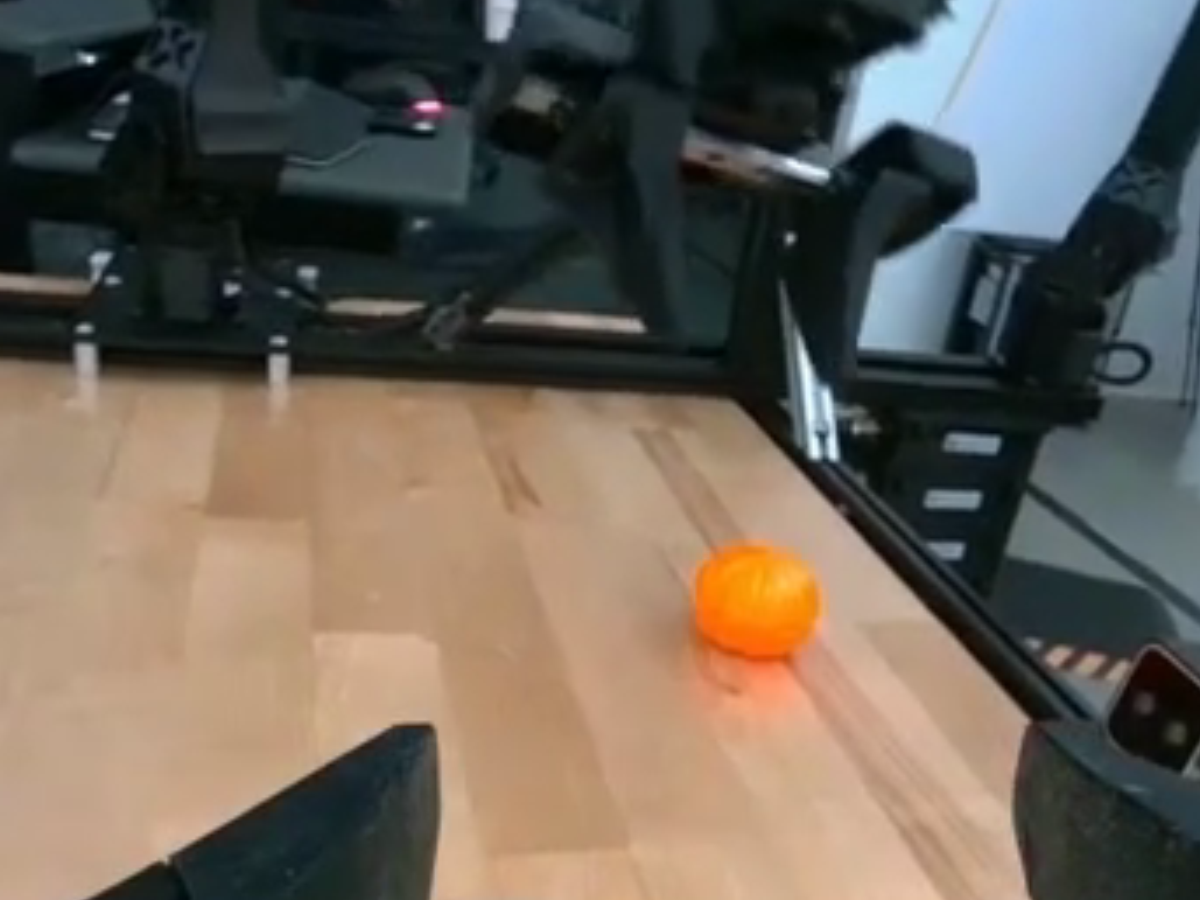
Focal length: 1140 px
### From this photo, how wide is the orange toy fruit? Tell me briefly.
The physical width of the orange toy fruit comes out to 5.0 cm.

### what depth is the orange toy fruit at
Tell me briefly.
The camera sees the orange toy fruit at a depth of 45.9 cm.

